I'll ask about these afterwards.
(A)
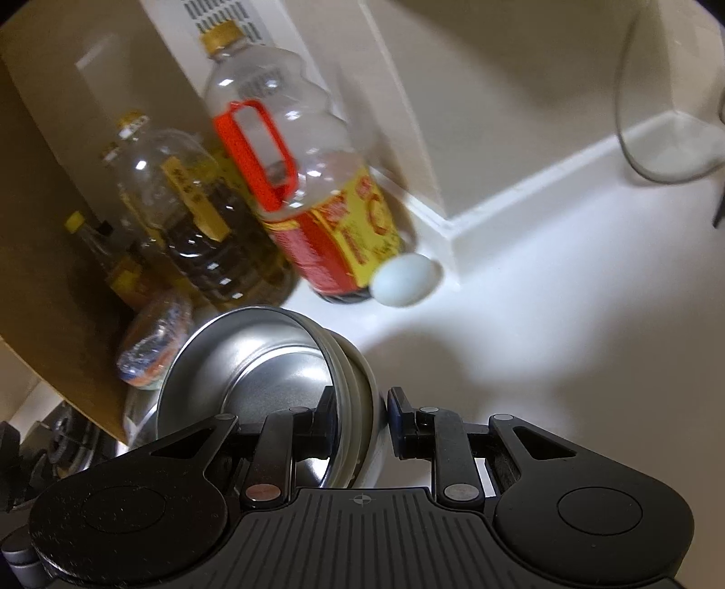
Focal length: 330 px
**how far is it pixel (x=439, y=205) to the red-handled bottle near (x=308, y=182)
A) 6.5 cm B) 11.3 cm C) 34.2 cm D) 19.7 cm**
B

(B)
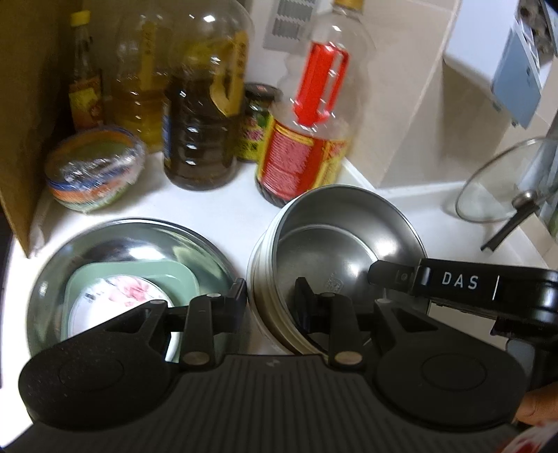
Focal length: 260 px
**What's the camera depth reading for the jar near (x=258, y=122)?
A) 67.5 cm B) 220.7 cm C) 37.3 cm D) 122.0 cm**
C

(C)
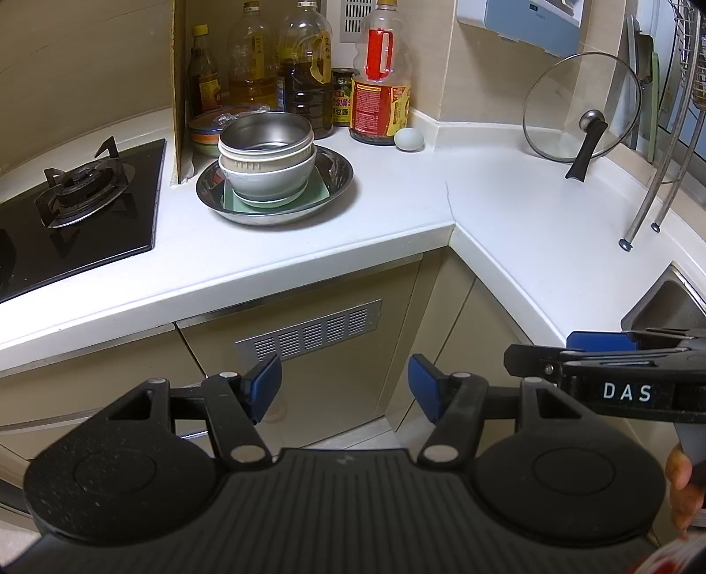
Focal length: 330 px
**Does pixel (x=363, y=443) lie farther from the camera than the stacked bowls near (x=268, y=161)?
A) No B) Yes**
B

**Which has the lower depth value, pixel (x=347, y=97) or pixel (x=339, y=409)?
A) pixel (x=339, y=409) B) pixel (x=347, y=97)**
B

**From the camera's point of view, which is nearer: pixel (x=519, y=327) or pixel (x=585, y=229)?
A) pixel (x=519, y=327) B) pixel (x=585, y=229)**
A

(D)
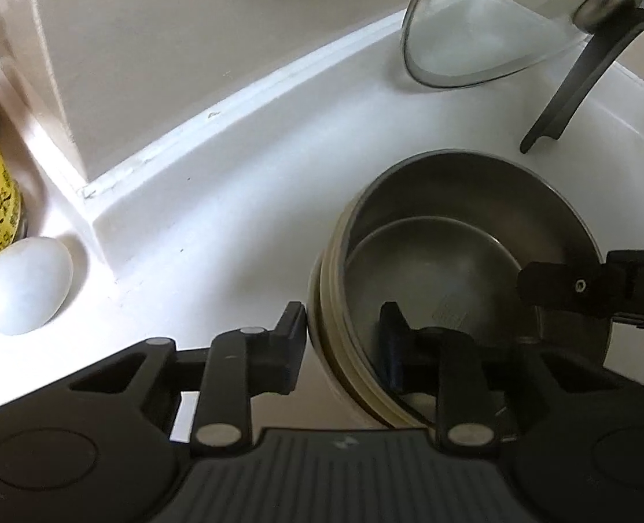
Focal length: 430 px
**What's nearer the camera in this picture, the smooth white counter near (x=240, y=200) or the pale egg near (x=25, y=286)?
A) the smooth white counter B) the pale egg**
B

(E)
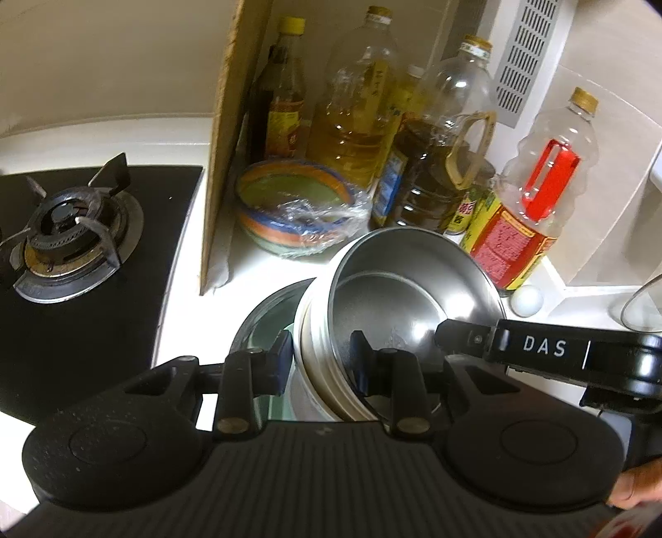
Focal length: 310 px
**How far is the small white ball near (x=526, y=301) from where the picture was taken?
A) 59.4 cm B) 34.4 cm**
B

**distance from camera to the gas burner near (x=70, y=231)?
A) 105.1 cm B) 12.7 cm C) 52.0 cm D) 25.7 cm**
D

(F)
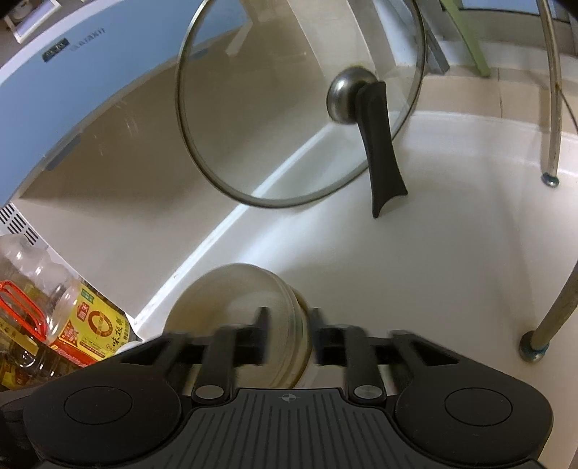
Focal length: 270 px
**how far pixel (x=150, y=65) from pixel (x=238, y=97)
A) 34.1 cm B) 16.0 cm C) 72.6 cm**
B

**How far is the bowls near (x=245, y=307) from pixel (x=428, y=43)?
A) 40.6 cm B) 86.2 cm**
A

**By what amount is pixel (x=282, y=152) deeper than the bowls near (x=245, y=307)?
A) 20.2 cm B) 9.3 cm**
A

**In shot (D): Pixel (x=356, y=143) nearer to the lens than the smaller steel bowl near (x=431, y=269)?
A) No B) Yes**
A

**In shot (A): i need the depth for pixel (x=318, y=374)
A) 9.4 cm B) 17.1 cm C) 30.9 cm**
B

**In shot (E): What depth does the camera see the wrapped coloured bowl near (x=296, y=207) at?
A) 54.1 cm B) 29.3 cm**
B

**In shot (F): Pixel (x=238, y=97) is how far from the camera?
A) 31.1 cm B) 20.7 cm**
A

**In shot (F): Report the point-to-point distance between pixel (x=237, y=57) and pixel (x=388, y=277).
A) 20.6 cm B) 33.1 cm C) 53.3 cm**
B

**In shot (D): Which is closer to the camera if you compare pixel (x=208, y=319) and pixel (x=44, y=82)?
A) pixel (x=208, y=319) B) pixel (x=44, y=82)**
B

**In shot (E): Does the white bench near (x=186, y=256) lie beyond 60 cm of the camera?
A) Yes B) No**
B

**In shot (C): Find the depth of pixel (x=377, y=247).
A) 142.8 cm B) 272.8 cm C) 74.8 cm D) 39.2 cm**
D

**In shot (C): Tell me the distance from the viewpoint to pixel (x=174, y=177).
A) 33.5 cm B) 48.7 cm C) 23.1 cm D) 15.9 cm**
B

